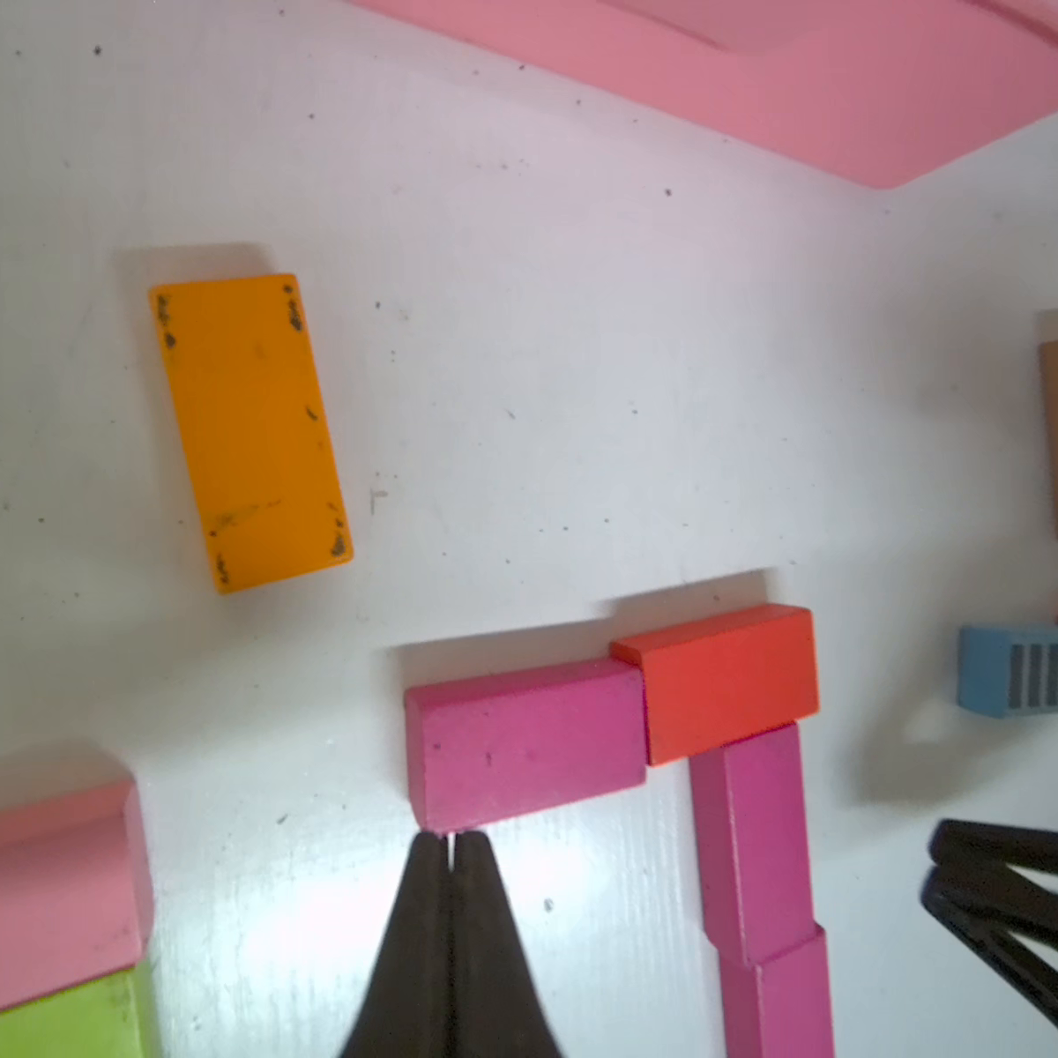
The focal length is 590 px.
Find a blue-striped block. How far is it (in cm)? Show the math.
Pixel: (1028, 666)
Opposite edges: (1028, 625), (1028, 715)
Size in pixels = 715 - 625 = 90 px
True size ~ 2.9 cm
Depth = focal length * true size / size in pixels = 590 * 2.9 / 90 = 19.0 cm
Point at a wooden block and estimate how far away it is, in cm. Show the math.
Pixel: (234, 328)
Opposite edges: (183, 442), (325, 410)
Size in pixels = sqrt((325 - 183)**2 + (442 - 410)**2) = 146 px
True size ~ 2.8 cm
Depth = focal length * true size / size in pixels = 590 * 2.8 / 146 = 11.3 cm
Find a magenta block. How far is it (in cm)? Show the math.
Pixel: (528, 740)
Opposite edges: (408, 764), (643, 727)
Size in pixels = sqrt((643 - 408)**2 + (764 - 727)**2) = 238 px
True size ~ 6.0 cm
Depth = focal length * true size / size in pixels = 590 * 6.0 / 238 = 14.9 cm
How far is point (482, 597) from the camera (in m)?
0.15
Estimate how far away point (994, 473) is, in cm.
21.8
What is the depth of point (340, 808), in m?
0.14
